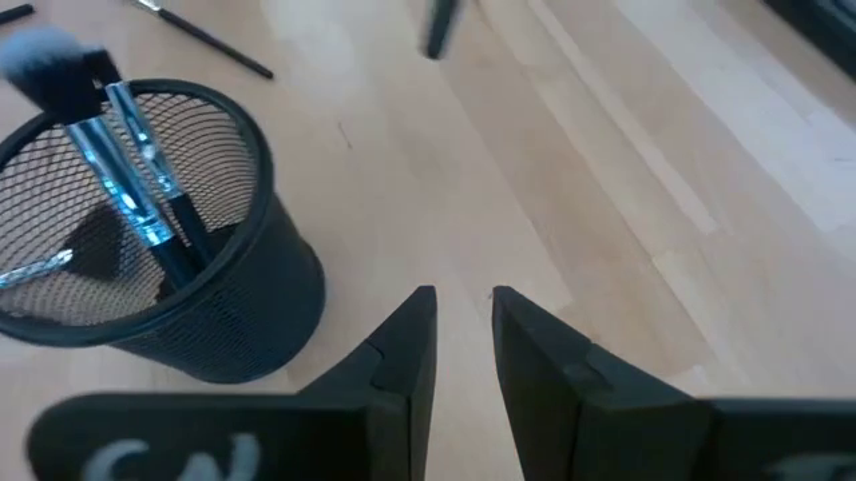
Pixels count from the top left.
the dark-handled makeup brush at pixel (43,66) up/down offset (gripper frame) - up by 60 millimeters
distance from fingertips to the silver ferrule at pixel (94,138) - 130 millimeters
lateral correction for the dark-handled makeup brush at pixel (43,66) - left by 120 millimeters
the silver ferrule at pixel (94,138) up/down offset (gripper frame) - up by 40 millimeters
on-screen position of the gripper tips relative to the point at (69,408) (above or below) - above
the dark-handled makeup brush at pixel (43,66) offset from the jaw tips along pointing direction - 35 millimeters
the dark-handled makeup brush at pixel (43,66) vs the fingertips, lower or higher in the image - higher
